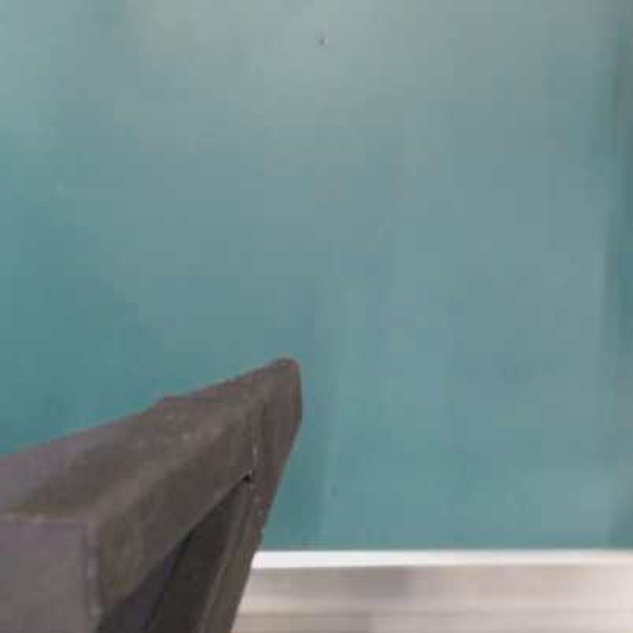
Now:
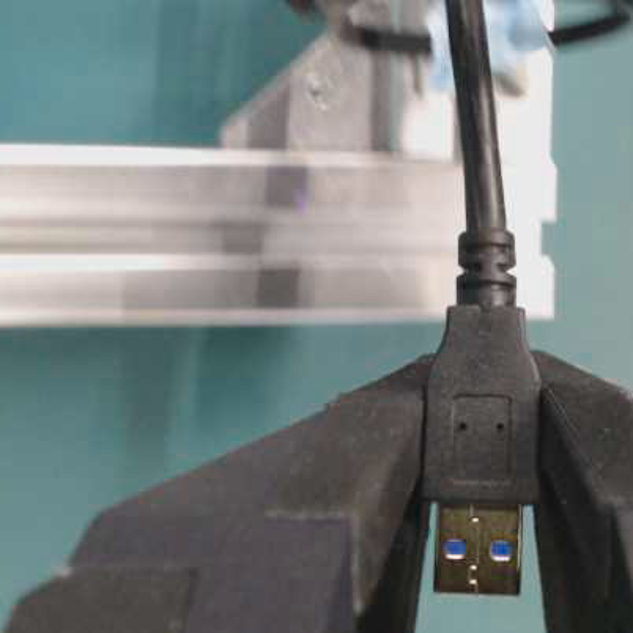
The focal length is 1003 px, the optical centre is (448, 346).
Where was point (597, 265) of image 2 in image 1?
out of view
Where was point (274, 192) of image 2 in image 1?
out of view
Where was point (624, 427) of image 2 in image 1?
on the gripper
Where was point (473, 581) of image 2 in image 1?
out of view
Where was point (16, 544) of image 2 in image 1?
out of view
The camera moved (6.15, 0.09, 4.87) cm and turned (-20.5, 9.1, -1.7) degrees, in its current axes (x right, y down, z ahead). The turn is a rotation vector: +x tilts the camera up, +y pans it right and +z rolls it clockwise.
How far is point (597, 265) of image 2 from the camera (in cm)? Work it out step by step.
Match in image 1: out of view, so can't triangulate
Estimated depth ≈ 22.0 cm
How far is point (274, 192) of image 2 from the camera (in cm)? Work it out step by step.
Match in image 1: out of view, so can't triangulate
Estimated depth ≈ 17.6 cm
